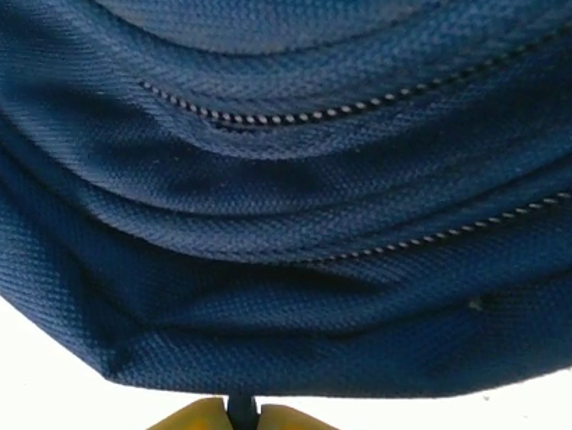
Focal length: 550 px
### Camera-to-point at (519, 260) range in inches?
4.3 inches

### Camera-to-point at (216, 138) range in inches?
4.2 inches

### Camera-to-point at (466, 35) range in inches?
3.6 inches

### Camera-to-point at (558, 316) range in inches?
4.3 inches

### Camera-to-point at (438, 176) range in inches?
4.2 inches

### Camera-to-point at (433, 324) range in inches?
4.5 inches

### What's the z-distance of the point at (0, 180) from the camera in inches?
4.4 inches

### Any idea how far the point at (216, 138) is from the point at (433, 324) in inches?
2.3 inches

